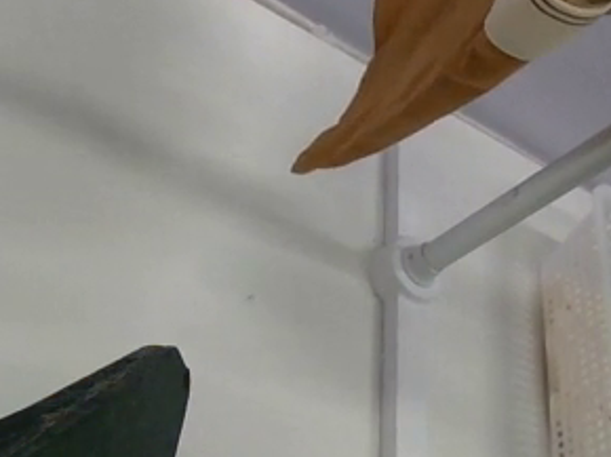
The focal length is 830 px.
In camera coordinates, the spot at (230, 51) has a depth of 26.6 inches.
Between the spot at (255, 17) and the spot at (207, 432), the more distant from the lens is the spot at (255, 17).
Seen from the camera, the spot at (220, 239) lies at a depth of 23.0 inches.
The distance from the camera to the spot at (239, 129) is 25.4 inches.
The camera is separated from the spot at (20, 268) by 19.3 inches.
From where the picture was taken, the spot at (38, 91) is about 21.7 inches away.
The distance separating the spot at (220, 239) and the spot at (20, 268) is roughly 5.5 inches.
